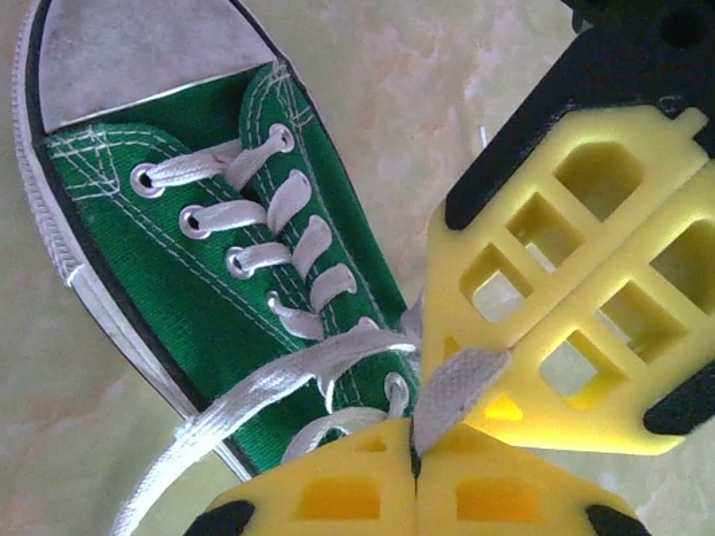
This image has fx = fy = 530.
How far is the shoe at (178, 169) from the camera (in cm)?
15.8
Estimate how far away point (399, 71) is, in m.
0.242
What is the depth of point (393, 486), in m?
0.068
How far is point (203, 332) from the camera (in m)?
0.150
